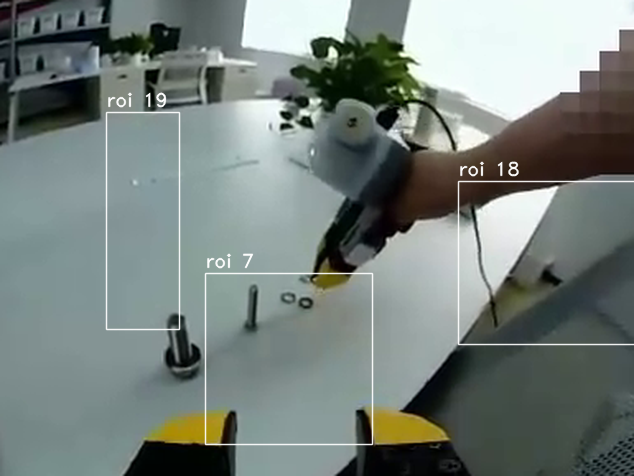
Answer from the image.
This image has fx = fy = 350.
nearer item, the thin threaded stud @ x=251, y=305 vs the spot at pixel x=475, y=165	spot at pixel x=475, y=165
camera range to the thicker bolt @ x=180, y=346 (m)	0.291
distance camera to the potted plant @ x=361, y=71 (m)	0.943
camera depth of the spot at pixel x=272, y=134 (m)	1.073
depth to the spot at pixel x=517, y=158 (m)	0.250
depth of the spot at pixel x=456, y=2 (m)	1.991
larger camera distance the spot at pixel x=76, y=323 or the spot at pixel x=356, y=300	spot at pixel x=356, y=300
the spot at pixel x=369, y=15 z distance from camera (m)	2.535
